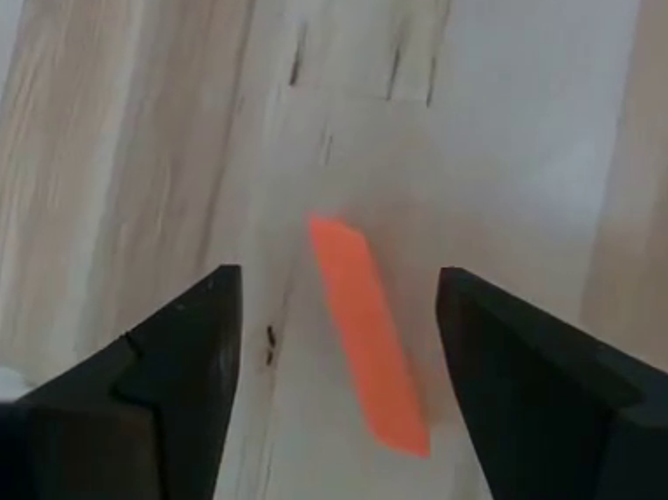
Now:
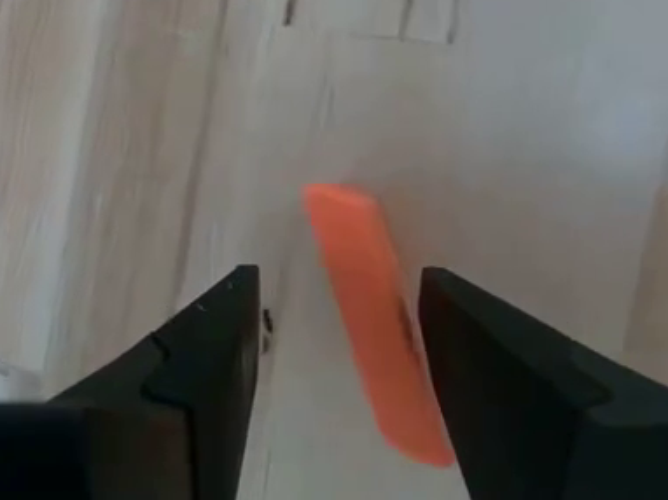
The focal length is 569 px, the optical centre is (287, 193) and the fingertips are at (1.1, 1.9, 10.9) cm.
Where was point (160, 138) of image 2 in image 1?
[181, 176]
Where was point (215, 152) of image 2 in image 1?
[230, 189]
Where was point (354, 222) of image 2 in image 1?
[344, 249]
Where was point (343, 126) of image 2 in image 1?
[338, 168]
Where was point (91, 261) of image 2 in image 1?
[115, 282]
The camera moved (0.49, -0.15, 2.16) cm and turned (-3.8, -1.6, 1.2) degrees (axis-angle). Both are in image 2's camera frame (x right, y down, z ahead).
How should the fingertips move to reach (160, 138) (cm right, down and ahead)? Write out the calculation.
Match in image 1: (181, 176)
Lens distortion: small
Corrected for the turn = (181, 176) rotated by (3.8, 1.6, -1.2) degrees = (196, 140)
Parallax in x = 196 − 160 = 36 px
Pixels from centre = 196 − 287 = -91 px
Depth = (focal length × move right − pixels from centre × move ahead) / parallax = (569 × 0.49 − (-91) × 2.16) / 36 = (278.81 − (-196.56)) / 36 = 475.37 / 36 = 13.2 cm
Right of the camera = (x − centre x) × depth / focal length = (160 − 287) × 13.2 / 569 = -2.9 cm
Down from the camera = (y − centre y) × depth / focal length = (138 − 193) × 13.2 / 569 = -1.3 cm
Offset = (right, down, depth) − fingertips = (-2.9, -1.3, 13.2) − (1.1, 1.9, 10.9) = (-4.0, -3.2, 2.3) cm
Between the fingers? no
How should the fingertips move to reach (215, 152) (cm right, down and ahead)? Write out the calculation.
Match in image 1: (230, 189)
Lens distortion: small
Corrected for the turn = (230, 189) rotated by (3.8, 1.6, -1.2) degrees = (245, 152)
Parallax in x = 245 − 215 = 30 px
Pixels from centre = 245 − 287 = -42 px
Depth = (focal length × move right − pixels from centre × move ahead) / parallax = (569 × 0.49 − (-42) × 2.16) / 30 = (278.81 − (-90.72)) / 30 = 369.53 / 30 = 12.3 cm
Right of the camera = (x − centre x) × depth / focal length = (215 − 287) × 12.3 / 569 = -1.6 cm
Down from the camera = (y − centre y) × depth / focal length = (152 − 193) × 12.3 / 569 = -0.9 cm
Offset = (right, down, depth) − fingertips = (-1.6, -0.9, 12.3) − (1.1, 1.9, 10.9) = (-2.7, -2.8, 1.4) cm
Between the fingers? no
